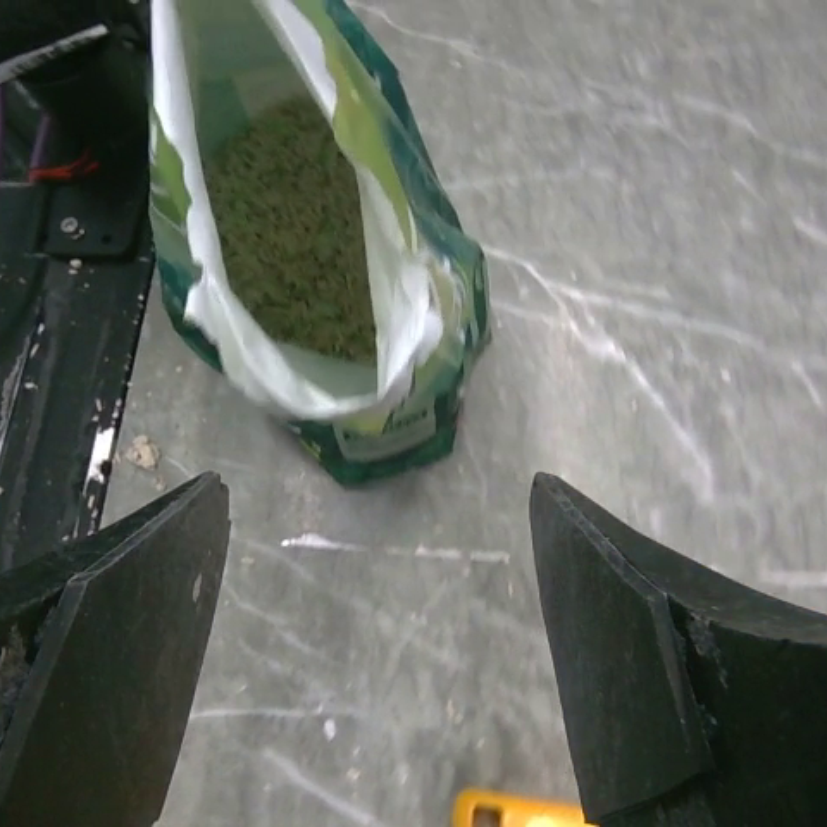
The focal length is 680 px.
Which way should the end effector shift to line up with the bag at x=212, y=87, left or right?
Left.
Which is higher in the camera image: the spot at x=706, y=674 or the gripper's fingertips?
The gripper's fingertips.
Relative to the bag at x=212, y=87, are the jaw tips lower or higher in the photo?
Lower.
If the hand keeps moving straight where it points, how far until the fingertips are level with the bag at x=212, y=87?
Around 21.6 centimetres.
